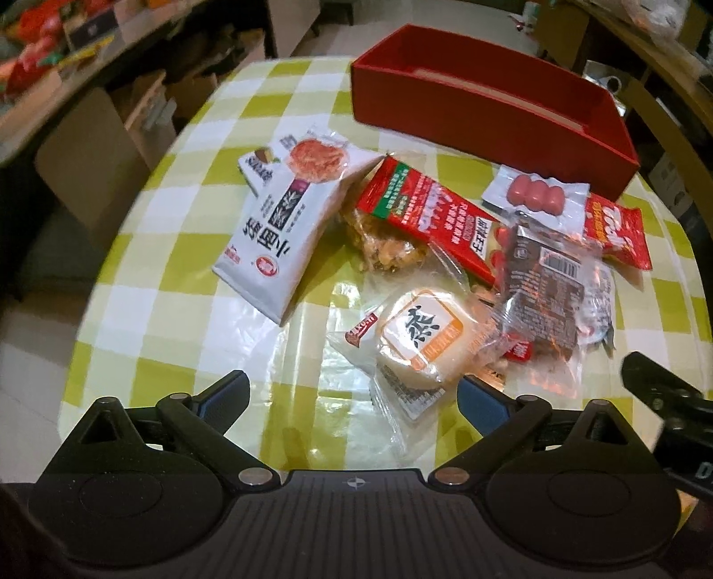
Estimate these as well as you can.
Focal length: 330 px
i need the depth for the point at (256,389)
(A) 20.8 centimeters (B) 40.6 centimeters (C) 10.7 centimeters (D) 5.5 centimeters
(A)
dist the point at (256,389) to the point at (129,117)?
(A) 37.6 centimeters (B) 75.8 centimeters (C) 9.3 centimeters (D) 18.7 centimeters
(A)
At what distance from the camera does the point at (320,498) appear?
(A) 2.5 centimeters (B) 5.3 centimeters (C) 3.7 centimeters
(B)
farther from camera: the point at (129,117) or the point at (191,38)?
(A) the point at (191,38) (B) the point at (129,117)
(A)
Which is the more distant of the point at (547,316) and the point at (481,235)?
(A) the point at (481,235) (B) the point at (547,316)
(A)
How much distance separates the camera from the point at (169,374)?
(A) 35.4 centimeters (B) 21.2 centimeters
(B)
